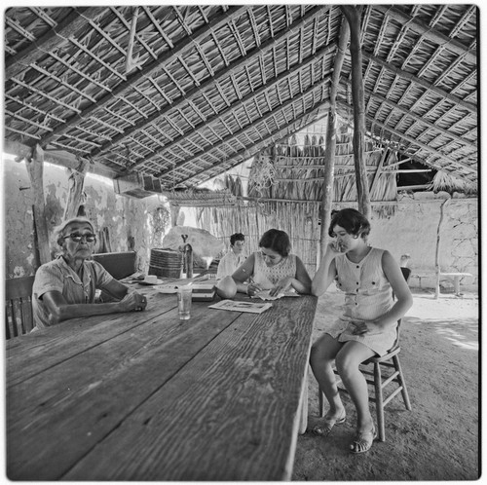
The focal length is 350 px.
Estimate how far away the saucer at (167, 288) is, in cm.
263.9
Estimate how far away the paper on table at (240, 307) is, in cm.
209.6
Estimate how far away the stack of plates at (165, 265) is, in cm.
357.8
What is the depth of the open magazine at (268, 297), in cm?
244.1
